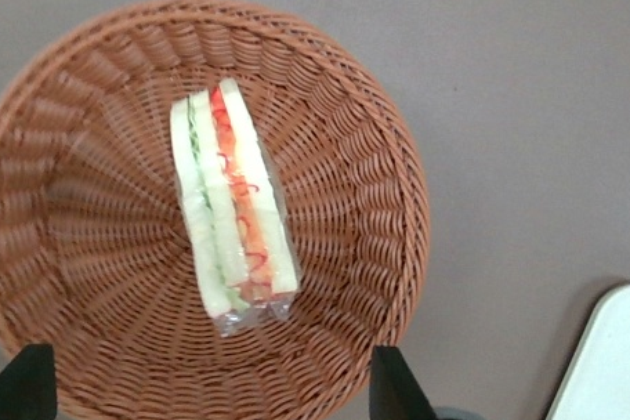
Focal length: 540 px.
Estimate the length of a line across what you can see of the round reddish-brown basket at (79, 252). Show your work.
True size ≈ 28.9 cm
Opposite edges: (39, 56), (357, 390)
Apparent size = √((357 − 39)² + (390 − 56)²) = 461 px
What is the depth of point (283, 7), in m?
0.372
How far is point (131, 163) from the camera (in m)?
0.368
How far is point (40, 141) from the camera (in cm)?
35.2
